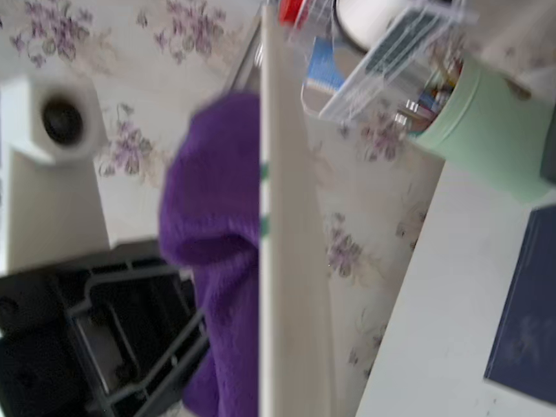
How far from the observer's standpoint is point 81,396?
0.538 ft

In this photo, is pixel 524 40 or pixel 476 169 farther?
pixel 524 40

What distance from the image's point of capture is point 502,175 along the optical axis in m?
0.484

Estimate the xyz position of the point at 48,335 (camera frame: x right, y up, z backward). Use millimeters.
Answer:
(-83, -44, -164)

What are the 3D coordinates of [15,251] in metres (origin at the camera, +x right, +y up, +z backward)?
(-0.104, -0.016, -0.180)

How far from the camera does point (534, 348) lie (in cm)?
39.2

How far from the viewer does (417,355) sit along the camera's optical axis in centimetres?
60.0

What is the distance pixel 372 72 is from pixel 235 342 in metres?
0.410

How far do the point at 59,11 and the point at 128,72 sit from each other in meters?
0.132

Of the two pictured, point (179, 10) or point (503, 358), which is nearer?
point (503, 358)

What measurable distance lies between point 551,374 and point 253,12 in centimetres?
67.2

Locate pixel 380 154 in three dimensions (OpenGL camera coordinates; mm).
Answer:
(194, 92, -804)

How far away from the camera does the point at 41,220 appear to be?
18.9cm

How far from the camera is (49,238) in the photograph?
0.191 metres

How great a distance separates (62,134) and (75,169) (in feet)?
0.053

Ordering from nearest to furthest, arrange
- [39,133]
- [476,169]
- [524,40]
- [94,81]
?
[39,133], [476,169], [524,40], [94,81]

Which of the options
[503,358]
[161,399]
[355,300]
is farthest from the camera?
[355,300]

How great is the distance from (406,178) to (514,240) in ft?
1.070

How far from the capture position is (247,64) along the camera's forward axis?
0.741 metres

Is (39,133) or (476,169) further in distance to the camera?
(476,169)

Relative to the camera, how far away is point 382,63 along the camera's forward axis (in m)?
0.469

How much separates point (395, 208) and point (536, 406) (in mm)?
459

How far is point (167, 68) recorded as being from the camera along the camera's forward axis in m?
0.745
